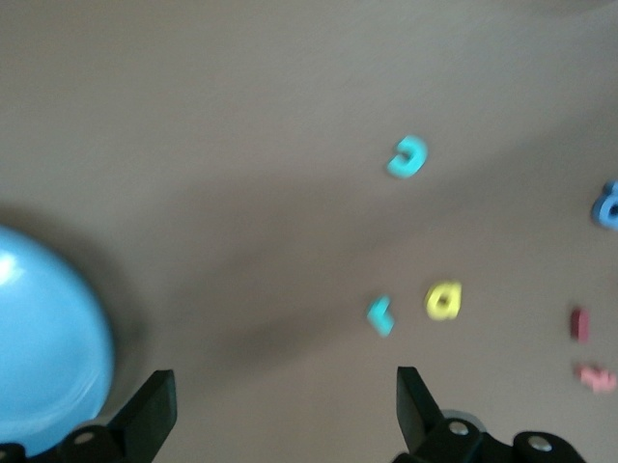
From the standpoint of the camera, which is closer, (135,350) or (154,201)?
(154,201)

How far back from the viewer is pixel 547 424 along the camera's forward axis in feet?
1.115

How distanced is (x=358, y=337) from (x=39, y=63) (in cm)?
30.0

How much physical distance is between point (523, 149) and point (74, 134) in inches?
12.66

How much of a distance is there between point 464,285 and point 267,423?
8.02 inches

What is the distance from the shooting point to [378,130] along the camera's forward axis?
0.875 ft

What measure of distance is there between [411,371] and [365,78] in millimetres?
197

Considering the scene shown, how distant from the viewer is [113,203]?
269 mm

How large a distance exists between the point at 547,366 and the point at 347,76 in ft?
0.973

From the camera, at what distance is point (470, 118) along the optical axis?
0.268 m

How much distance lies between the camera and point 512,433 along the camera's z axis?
340 mm

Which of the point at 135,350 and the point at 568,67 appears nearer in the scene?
the point at 568,67

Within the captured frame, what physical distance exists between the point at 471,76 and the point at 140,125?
234 mm

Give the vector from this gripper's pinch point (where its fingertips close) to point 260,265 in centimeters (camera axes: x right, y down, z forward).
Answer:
(-2.9, -3.9, 12.3)

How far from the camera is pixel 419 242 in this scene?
289mm

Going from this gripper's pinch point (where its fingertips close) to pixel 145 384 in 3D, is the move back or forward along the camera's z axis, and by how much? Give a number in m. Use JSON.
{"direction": "back", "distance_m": 0.030}

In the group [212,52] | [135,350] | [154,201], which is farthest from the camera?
[135,350]

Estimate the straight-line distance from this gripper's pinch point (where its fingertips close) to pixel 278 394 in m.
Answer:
0.169

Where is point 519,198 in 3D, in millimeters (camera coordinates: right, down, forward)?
(159, -29, 285)

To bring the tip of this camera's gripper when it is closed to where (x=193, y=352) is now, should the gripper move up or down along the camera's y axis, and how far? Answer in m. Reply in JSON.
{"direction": "down", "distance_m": 0.032}

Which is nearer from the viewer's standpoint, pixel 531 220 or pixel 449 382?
pixel 531 220

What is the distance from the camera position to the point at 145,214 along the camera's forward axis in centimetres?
27.2

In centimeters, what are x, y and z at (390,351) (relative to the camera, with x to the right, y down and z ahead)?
(6.6, 9.7, 31.2)

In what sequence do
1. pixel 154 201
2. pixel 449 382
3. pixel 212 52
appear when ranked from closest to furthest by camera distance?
pixel 212 52
pixel 154 201
pixel 449 382

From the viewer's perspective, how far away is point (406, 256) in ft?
0.956

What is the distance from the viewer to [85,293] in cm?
27.9

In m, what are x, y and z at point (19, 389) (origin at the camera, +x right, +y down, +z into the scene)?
(-0.231, 0.121, 0.294)
